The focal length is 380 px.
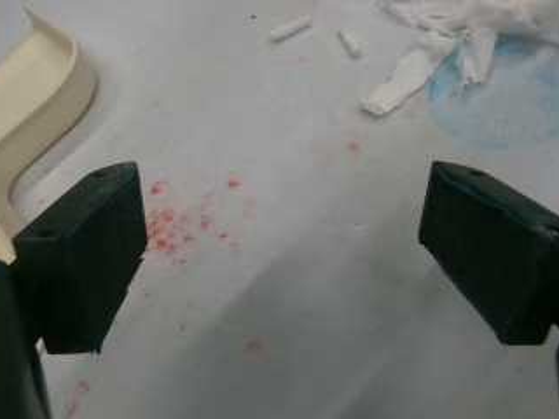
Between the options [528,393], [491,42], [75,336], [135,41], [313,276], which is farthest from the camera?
[135,41]

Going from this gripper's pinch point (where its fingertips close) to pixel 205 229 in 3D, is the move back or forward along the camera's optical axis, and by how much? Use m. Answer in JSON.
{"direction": "forward", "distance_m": 0.027}

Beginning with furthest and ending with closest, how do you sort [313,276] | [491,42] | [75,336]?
[491,42] > [313,276] > [75,336]

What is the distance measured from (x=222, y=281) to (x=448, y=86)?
0.106 metres

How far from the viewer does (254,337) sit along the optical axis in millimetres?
113

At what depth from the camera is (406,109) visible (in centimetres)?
14.0

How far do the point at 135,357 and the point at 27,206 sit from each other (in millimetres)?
91

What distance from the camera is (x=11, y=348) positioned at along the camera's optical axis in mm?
50

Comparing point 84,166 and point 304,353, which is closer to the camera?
point 304,353

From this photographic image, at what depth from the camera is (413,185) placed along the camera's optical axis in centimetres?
12.5

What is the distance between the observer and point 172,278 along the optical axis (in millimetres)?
128

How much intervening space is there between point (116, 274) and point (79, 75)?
130 millimetres

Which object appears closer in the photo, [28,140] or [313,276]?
[313,276]

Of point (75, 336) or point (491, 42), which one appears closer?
point (75, 336)

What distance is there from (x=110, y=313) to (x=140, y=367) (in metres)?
0.043

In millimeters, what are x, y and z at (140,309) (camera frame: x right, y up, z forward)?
(-47, -34, 125)

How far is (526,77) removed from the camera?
0.135 metres

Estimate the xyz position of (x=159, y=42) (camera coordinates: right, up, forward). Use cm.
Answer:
(-6.3, 8.7, 19.5)

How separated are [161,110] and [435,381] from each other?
0.147 meters

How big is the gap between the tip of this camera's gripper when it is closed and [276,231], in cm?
2.3

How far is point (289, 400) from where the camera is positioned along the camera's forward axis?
0.103m

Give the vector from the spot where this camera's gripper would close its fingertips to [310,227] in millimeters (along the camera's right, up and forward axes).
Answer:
(10, -11, 18)

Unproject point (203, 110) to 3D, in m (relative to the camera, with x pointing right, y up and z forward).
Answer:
(-0.033, 0.043, 0.163)

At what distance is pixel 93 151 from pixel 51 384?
0.318 feet

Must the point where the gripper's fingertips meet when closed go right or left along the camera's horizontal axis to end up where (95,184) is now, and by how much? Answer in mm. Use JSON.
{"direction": "left", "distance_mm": 44}

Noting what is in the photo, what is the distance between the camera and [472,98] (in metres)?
0.136

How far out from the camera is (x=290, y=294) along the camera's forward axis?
11.7cm
